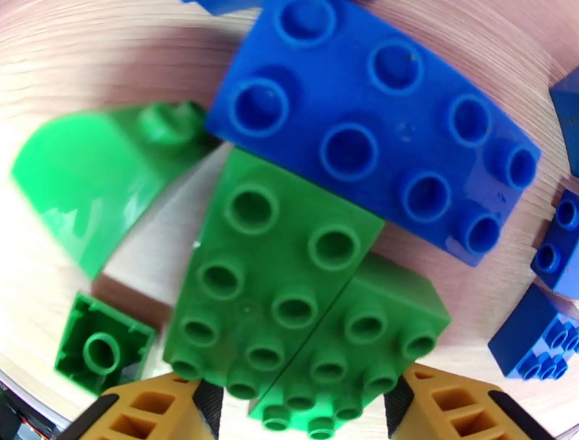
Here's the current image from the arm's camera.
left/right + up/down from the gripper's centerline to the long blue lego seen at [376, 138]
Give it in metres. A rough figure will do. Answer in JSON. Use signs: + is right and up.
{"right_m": 0.01, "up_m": 0.08}

